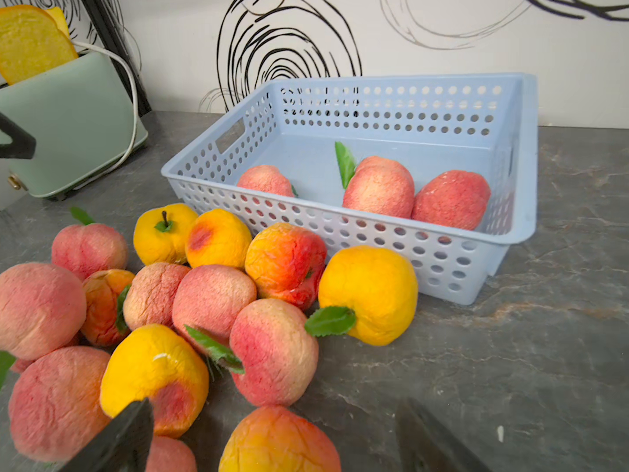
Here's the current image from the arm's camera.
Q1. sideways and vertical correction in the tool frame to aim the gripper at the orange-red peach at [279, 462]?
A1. 2 millimetres right, 65 millimetres down

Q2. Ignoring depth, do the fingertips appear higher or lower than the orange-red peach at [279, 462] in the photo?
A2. Higher

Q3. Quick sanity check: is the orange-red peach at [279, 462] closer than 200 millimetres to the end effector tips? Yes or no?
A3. Yes

